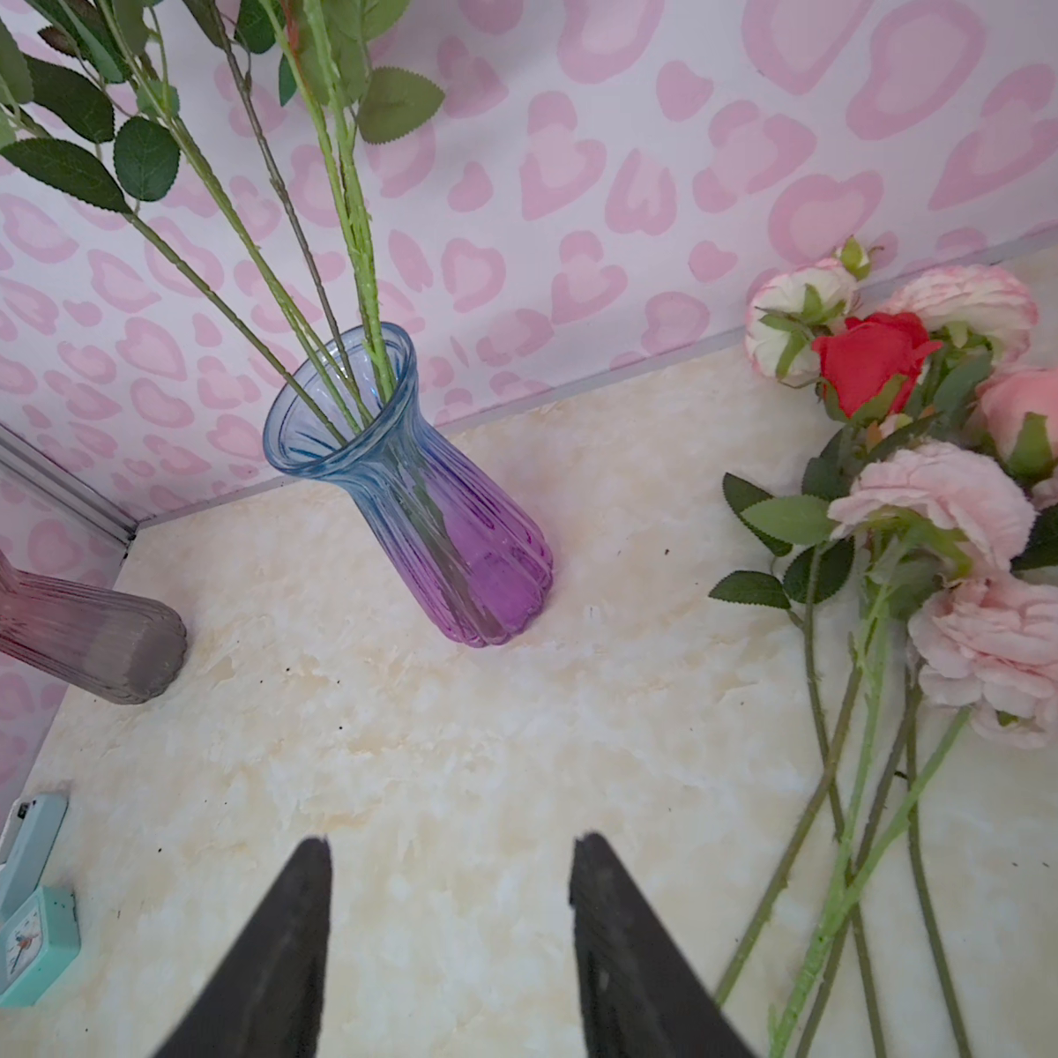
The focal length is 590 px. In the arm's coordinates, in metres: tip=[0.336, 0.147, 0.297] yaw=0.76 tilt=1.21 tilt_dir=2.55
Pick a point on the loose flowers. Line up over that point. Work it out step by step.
Loose flowers: at (932, 495)
Where the gripper would land: (725, 984)
Gap right in the image ≈ 0.149 m
Gap up in the image ≈ 0.157 m
Image right, in the arm's axes = (cos(yaw), sin(yaw)) = (cos(0.76), sin(0.76)) = (0.725, 0.689)
Image up, in the arm's axes = (-sin(yaw), cos(yaw)) = (-0.689, 0.725)
Move = gap right × image right + gap up × image up = 0.149 × (0.725, 0.689) + 0.157 × (-0.689, 0.725) = (0.000, 0.216) m
New position = tip + move = (0.336, 0.147) + (0.000, 0.216) = (0.336, 0.363) m
Distance to move = √(0.000² + 0.216²) = 0.216 m
Lined up before the move (within 0.02 m)? 0.216 ≥ 0.02, so no
